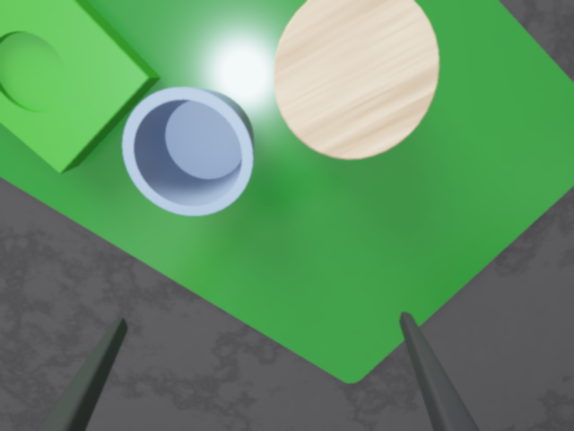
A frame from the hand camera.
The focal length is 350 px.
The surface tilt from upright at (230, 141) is 90°.
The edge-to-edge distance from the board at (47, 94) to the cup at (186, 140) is 1.0 centimeters.
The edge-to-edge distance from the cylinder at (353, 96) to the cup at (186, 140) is 1.5 centimeters.
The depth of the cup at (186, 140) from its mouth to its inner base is 3.5 centimeters.
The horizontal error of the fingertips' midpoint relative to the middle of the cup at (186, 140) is 5.7 centimeters.
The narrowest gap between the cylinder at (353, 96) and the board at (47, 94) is 5.2 centimeters.
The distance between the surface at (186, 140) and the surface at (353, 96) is 8.5 centimeters.
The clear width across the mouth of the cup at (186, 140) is 4.1 centimeters.
